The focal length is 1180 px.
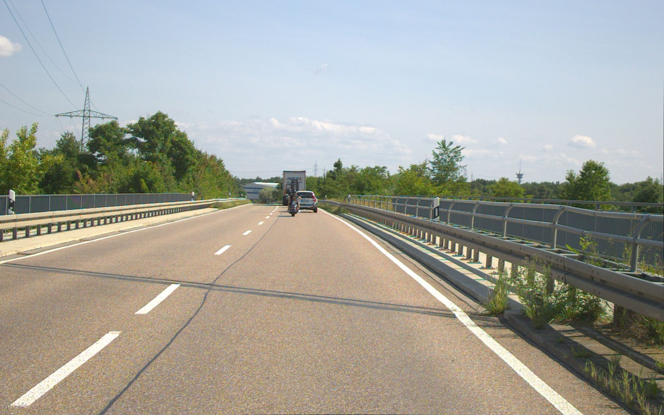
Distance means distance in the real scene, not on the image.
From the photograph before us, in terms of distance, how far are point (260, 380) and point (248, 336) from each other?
2.82m

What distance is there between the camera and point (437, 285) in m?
19.2

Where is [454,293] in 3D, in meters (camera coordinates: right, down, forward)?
(1.87, 1.34, 17.80)

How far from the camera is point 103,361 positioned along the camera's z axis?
10750mm

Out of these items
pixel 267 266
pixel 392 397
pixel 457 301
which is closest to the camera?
pixel 392 397

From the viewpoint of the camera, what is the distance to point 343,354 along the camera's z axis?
11.4m

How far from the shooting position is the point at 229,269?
22.2m

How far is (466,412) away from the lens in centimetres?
849

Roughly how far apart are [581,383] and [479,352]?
1975mm

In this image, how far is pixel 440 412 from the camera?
840 cm

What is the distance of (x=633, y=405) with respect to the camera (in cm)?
825

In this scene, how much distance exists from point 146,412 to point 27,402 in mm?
994

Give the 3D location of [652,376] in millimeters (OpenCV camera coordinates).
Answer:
(2620, 1396, 9613)

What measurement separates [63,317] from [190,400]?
226 inches

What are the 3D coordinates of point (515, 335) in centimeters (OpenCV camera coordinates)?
(201, 143, 1289)

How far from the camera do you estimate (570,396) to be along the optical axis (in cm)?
904

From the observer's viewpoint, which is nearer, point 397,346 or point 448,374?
point 448,374

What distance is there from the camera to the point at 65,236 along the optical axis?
111 ft

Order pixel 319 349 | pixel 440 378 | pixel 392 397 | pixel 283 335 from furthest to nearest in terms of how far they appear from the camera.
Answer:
pixel 283 335 > pixel 319 349 > pixel 440 378 > pixel 392 397

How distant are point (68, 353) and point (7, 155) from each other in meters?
42.2

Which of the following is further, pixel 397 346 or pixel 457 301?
pixel 457 301

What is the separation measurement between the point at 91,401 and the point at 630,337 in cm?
565
